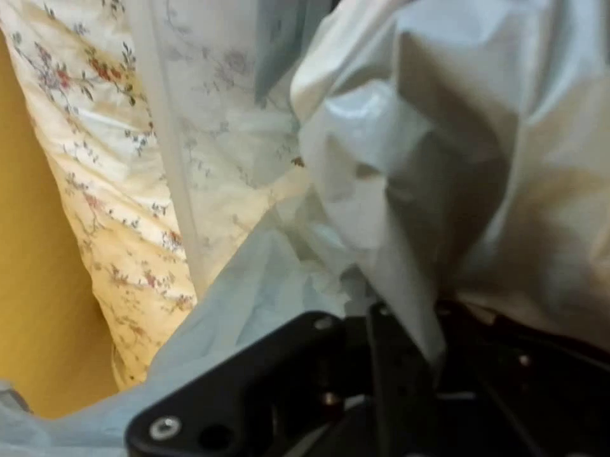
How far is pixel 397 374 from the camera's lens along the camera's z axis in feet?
0.30

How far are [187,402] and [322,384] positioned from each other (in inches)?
1.63

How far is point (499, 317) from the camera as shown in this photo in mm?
121

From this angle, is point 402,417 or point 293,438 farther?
point 293,438

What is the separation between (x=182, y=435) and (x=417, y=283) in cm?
6.1

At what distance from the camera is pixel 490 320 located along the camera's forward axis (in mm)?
123

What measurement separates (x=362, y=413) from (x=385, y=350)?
1.5 cm

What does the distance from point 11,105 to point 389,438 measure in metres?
0.68

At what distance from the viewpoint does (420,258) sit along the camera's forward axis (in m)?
0.12

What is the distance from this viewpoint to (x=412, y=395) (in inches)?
3.41

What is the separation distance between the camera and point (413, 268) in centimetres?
11.0

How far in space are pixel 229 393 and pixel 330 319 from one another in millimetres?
36

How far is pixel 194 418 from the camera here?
87 mm

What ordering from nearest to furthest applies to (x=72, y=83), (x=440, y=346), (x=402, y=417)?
(x=402, y=417) < (x=440, y=346) < (x=72, y=83)

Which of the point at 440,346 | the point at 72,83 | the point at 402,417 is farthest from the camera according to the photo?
the point at 72,83

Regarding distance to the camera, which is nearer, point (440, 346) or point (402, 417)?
point (402, 417)

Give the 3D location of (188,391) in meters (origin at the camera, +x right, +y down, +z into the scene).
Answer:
(-0.024, 0.033, 0.095)

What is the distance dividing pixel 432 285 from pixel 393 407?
0.142 ft

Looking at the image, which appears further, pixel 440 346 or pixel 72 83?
pixel 72 83

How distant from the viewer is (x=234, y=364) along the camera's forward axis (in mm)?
103

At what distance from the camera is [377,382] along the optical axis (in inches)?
3.58

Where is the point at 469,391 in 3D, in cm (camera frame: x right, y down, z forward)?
(3.5, 3.5, 9.8)

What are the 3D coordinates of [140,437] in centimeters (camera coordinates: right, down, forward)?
(-2.9, 3.7, 8.2)
